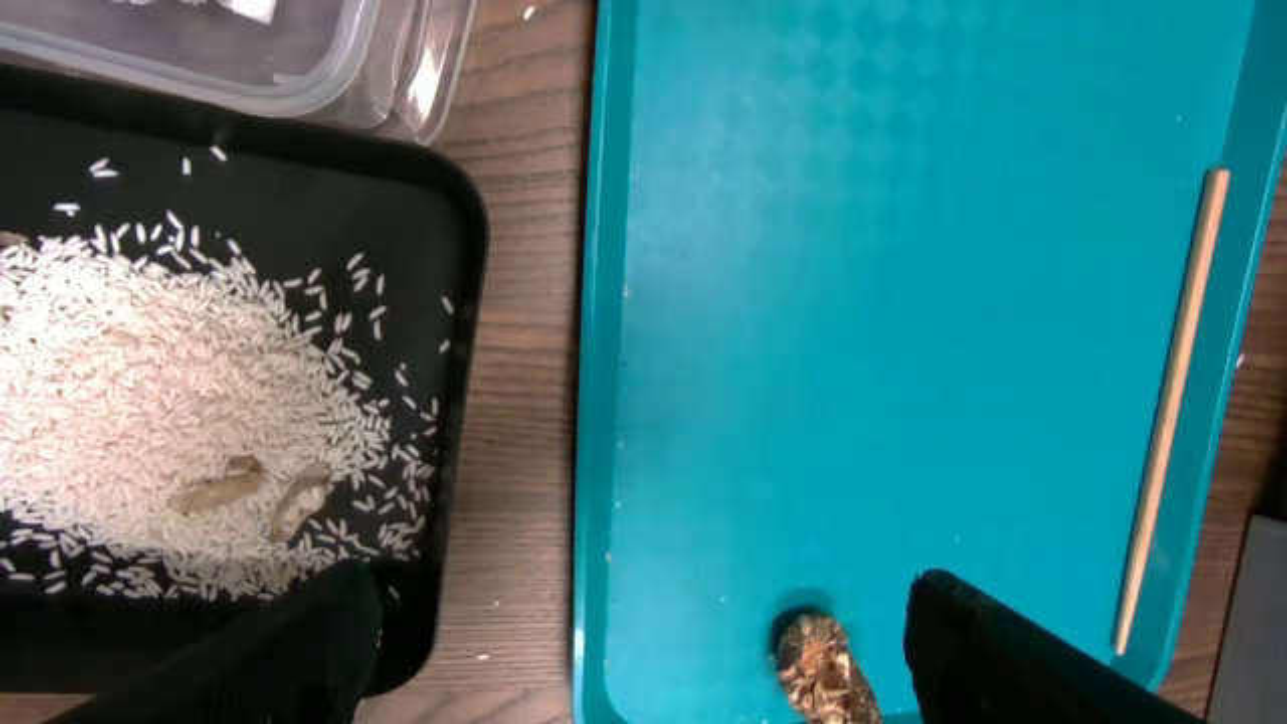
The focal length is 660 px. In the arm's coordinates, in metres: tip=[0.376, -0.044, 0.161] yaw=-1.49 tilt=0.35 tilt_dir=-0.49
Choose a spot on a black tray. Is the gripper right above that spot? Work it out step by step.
Black tray: at (244, 182)
Spot straight below the gripper: (558, 380)
Gap right in the image ≈ -0.106 m
Gap up in the image ≈ 0.072 m
Image right, in the arm's axes = (cos(yaw), sin(yaw)) = (cos(-1.49), sin(-1.49)) = (0.081, -0.997)
Image up, in the arm's axes = (-sin(yaw), cos(yaw)) = (0.997, 0.081)
Move = gap right × image right + gap up × image up = -0.106 × (0.081, -0.997) + 0.072 × (0.997, 0.081) = (0.063, 0.112) m
New position = tip + move = (0.376, -0.044) + (0.063, 0.112) = (0.439, 0.068) m
Distance to move = √(0.063² + 0.112²) = 0.129 m
Lined up (within 0.02 m)? 0.129 ≥ 0.02, so no
